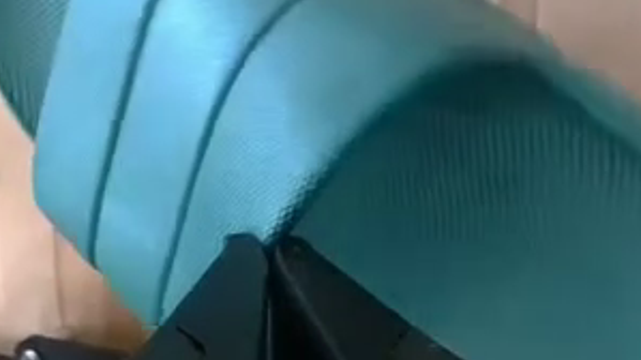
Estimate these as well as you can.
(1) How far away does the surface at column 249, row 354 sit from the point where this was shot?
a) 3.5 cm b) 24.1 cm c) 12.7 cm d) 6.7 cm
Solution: d
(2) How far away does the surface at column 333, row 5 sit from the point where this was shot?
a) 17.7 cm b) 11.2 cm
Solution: b
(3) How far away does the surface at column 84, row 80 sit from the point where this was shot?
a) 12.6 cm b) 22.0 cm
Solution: a
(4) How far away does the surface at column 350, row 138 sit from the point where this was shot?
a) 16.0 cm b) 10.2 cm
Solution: b
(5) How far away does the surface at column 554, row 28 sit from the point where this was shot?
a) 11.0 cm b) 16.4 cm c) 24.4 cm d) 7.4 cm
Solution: c
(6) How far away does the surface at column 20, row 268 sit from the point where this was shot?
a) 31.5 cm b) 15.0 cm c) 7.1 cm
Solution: a
